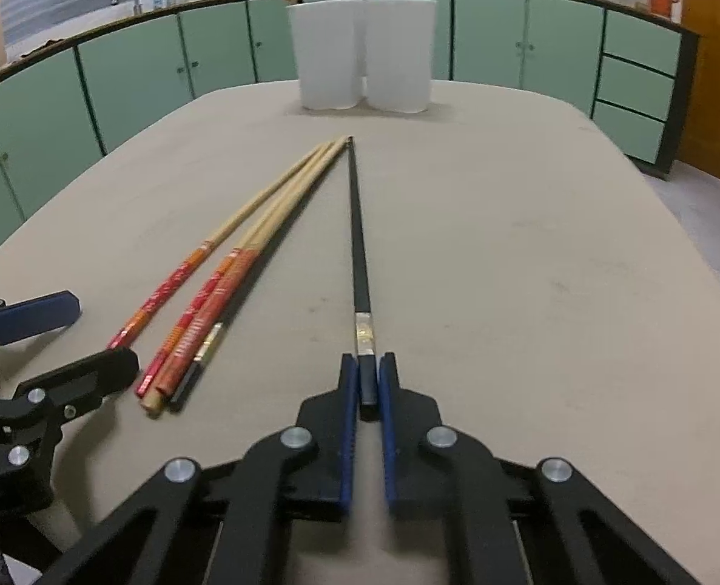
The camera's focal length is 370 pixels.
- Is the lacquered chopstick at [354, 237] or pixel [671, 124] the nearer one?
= lacquered chopstick at [354, 237]
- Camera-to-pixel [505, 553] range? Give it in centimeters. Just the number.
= 4.6
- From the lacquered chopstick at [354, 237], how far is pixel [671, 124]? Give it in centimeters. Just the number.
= 187.0
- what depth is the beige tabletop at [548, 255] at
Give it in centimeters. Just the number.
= 17.5
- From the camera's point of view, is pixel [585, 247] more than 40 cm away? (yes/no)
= No.
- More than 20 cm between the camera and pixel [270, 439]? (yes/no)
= No.
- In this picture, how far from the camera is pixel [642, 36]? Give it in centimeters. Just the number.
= 96.2
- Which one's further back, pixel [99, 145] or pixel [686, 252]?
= pixel [99, 145]
